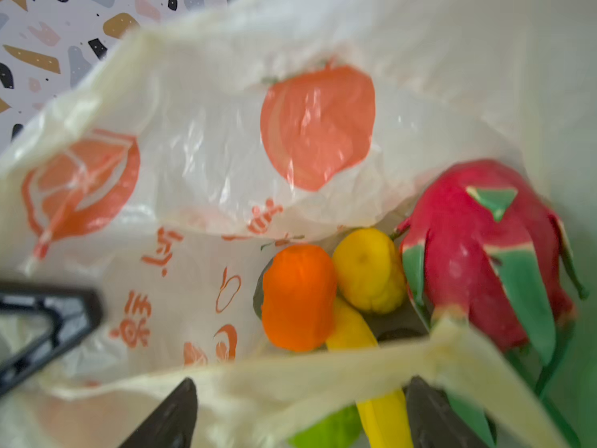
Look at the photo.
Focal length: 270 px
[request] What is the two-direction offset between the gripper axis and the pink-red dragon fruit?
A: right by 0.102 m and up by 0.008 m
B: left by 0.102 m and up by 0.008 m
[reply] A: right by 0.102 m and up by 0.008 m
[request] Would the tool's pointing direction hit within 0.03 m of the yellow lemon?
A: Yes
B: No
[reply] B: No
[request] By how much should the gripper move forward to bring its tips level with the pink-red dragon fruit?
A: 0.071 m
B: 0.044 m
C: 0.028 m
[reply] A: 0.071 m
